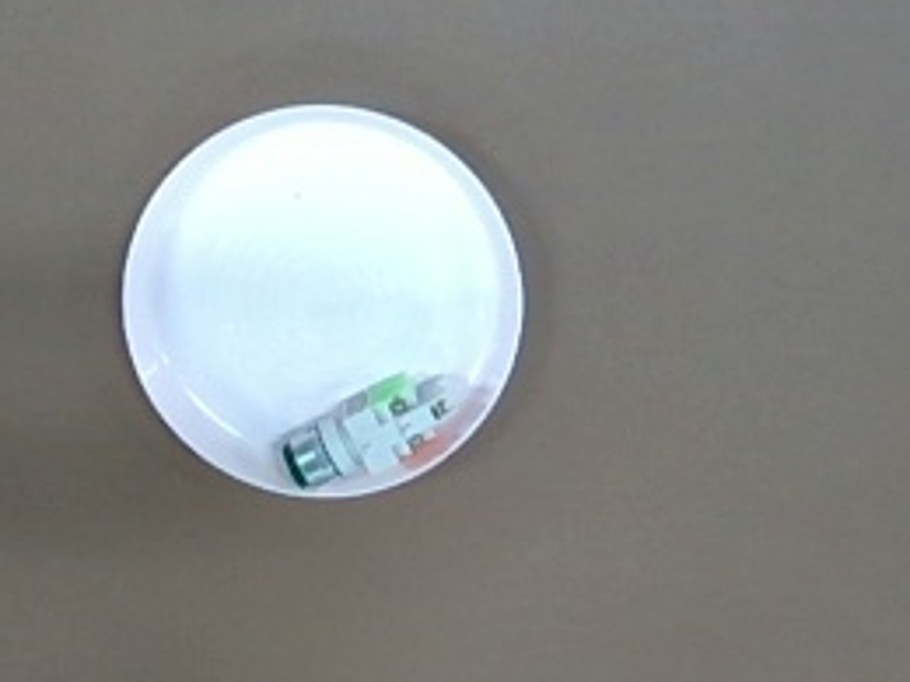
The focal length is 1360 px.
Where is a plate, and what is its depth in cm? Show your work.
Position in the image: (320, 278)
Endpoints: (124, 300), (523, 300)
Apparent span = 523 - 124 = 399 px
True span ~ 18.5 cm
Distance from the camera = focal length * true span / apparent span = 1360 * 18.5 / 399 = 63.1 cm
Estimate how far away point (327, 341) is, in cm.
64.3
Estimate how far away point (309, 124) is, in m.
0.618
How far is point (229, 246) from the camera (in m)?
0.637
